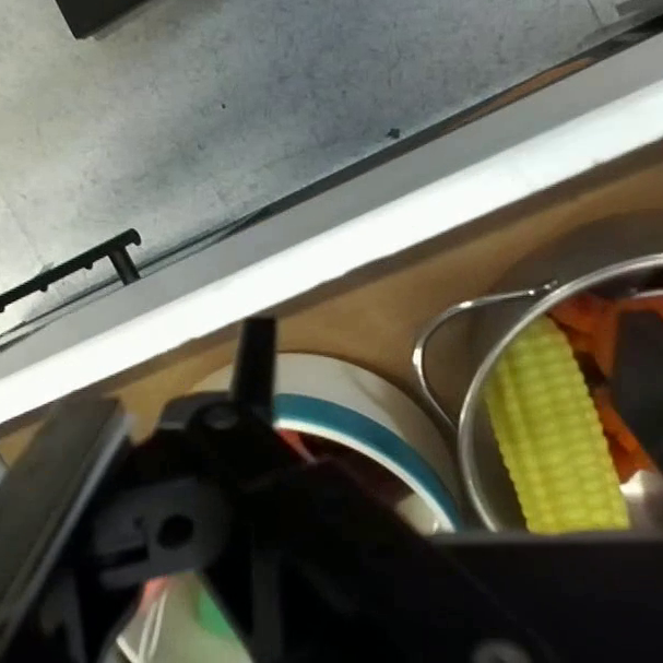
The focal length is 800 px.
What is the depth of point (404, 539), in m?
0.085
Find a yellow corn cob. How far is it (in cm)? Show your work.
Location: (540, 404)
Edge pixels: (499, 449), (598, 417)
Apparent size = √((598 − 499)² + (449 − 417)²) = 104 px
Actual size ≈ 3.2 cm
Distance from the camera = focal length × actual size ÷ apparent size = 800 × 3.2 ÷ 104 = 24.6 cm
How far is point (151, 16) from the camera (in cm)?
78.3
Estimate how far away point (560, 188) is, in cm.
25.8
